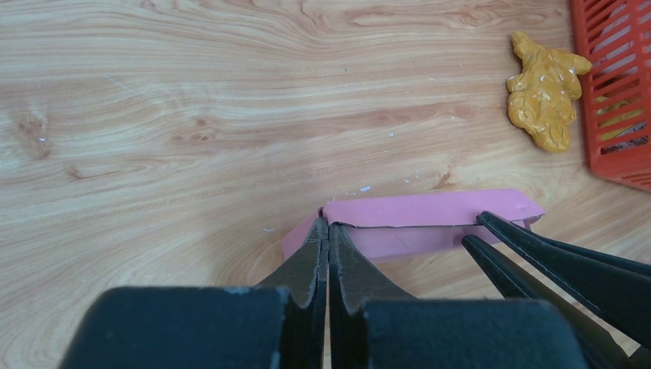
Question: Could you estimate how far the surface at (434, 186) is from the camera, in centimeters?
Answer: 27.4 cm.

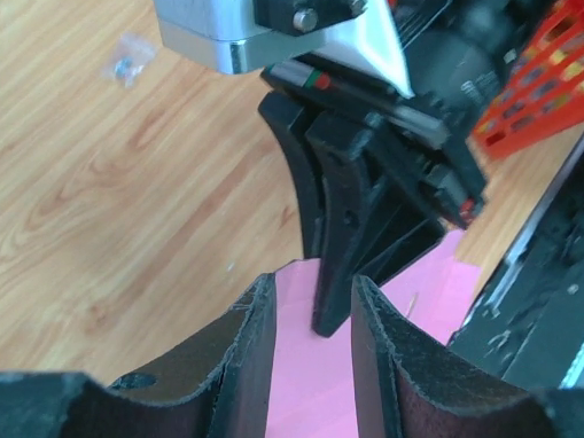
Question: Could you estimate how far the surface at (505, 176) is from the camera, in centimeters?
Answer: 53.7 cm.

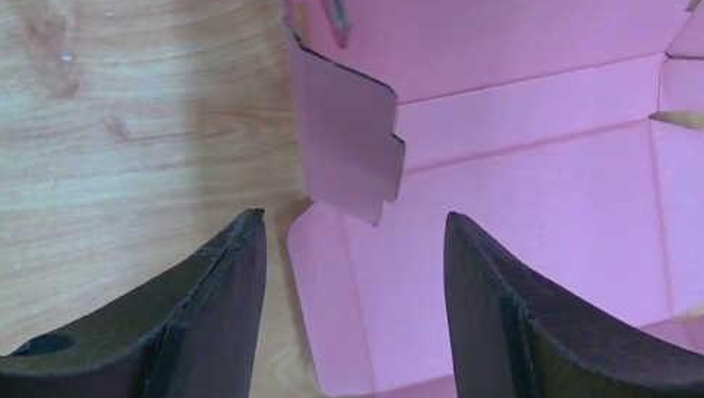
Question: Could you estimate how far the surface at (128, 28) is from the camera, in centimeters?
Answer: 19.1 cm.

